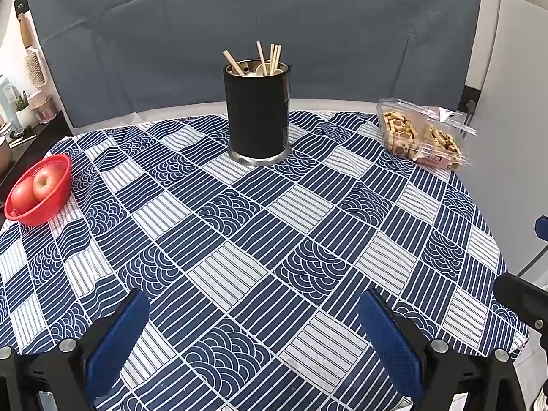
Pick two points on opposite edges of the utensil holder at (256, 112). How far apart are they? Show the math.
Actual span: about 9.7 cm
Edge pixels: (227, 112), (288, 112)
Apparent span = 288 - 227 = 61 px
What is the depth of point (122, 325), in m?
0.08
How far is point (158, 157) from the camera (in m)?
0.48
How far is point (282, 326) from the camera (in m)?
0.27
